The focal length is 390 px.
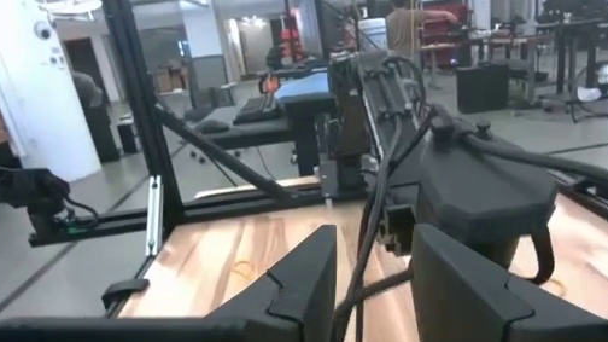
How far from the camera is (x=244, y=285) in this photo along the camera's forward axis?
0.562 meters

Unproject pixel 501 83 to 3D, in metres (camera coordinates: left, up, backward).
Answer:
(-2.513, 1.106, -4.755)

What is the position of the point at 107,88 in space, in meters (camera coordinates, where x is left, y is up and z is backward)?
(2.416, 1.017, -5.050)

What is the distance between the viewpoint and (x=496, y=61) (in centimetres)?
480.5

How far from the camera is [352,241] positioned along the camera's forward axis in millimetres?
632

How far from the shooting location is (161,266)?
65.6 cm

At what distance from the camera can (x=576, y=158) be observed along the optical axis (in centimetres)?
293.4

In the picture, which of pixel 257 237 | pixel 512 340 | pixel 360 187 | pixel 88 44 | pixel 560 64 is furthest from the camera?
pixel 88 44

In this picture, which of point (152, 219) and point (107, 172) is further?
point (107, 172)

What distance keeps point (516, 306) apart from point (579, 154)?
3692 mm

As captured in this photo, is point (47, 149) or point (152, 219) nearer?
point (152, 219)

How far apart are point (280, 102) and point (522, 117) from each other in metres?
3.988

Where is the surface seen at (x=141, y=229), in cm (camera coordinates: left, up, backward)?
(32.1, -11.6, -80.5)

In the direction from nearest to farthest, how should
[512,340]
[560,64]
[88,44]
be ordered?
[512,340], [560,64], [88,44]

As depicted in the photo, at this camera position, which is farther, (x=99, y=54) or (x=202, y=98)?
(x=99, y=54)

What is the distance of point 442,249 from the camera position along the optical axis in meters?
0.085

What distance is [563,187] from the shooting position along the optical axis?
0.662 m

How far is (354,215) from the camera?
2.362 ft

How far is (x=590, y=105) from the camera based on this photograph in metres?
3.907

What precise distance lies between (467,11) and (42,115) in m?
4.777

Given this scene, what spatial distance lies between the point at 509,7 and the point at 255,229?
5109mm

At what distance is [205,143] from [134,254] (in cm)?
25.7

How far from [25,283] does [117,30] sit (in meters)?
2.427
